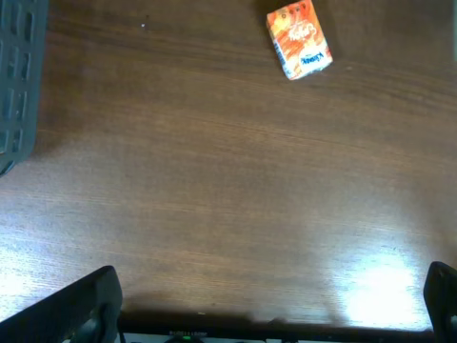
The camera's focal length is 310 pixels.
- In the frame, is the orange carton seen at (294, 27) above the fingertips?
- yes
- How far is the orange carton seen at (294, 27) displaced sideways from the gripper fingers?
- right 0.02 m
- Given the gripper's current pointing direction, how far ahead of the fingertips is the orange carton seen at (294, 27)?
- approximately 0.30 m
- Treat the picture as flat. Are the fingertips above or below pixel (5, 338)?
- above
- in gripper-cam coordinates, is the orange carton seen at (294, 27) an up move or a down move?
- up
